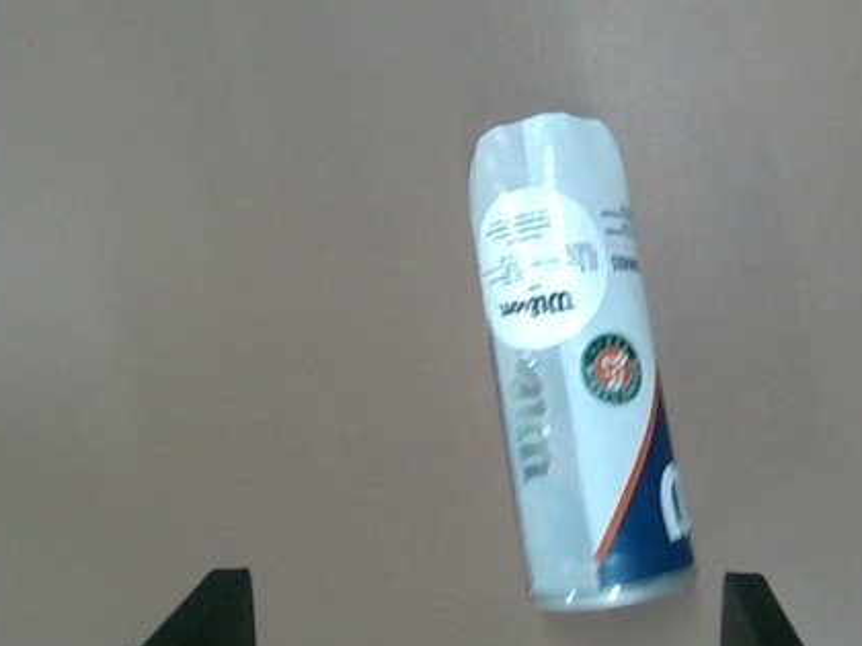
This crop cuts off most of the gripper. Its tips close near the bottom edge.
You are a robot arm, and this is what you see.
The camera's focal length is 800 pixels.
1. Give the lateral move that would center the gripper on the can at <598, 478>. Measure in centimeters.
right: 3.5 cm
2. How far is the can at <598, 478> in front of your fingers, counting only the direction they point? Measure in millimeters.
around 164 mm
